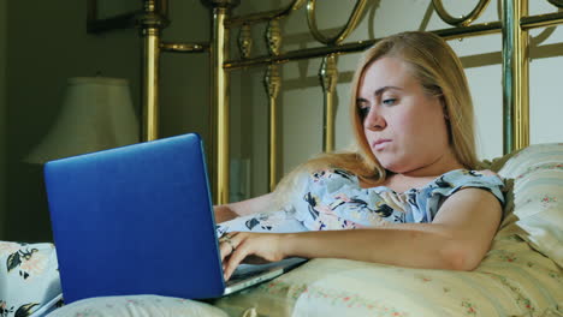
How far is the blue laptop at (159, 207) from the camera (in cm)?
174.4
